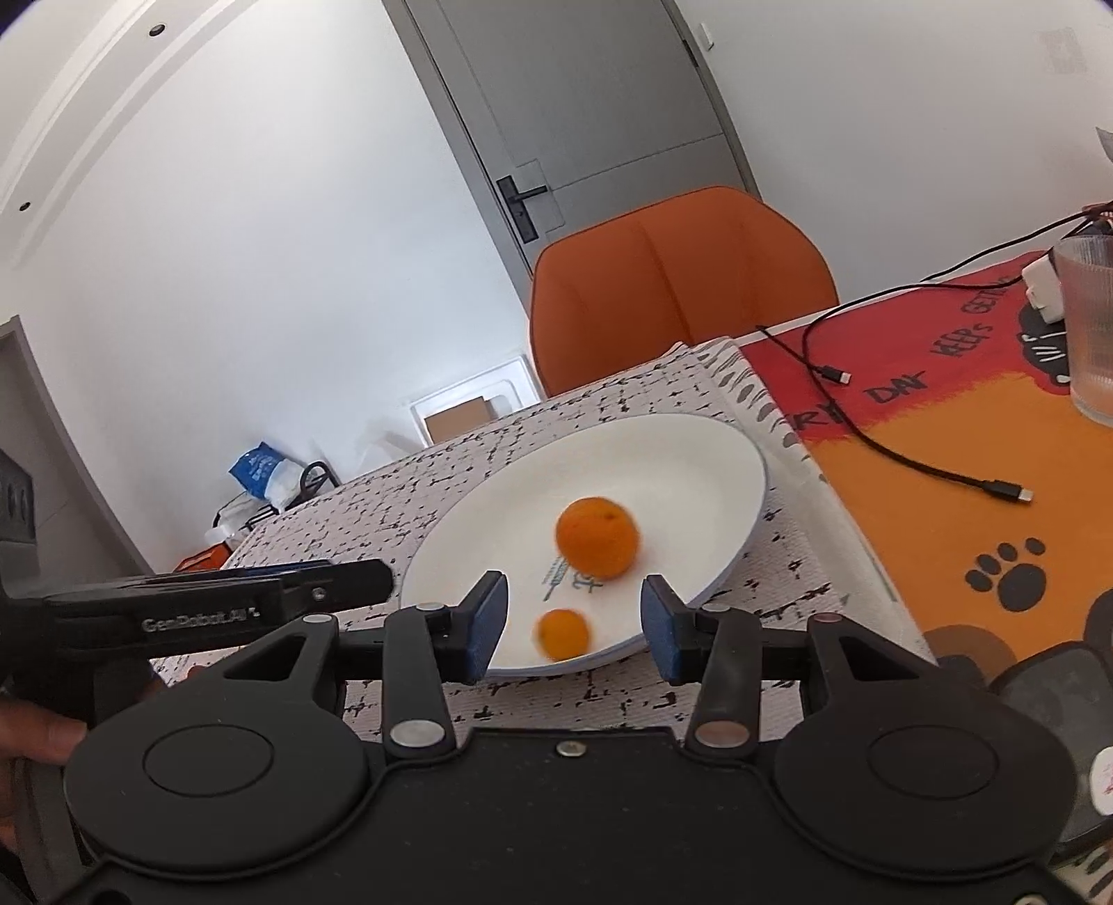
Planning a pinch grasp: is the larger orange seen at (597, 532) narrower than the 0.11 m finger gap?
yes
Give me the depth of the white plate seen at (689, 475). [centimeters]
The camera is 29.7 cm from the white plate seen at (689, 475).
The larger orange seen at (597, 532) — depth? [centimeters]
Approximately 26.7 cm.
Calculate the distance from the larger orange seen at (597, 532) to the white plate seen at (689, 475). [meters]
That's roughly 0.069 m.
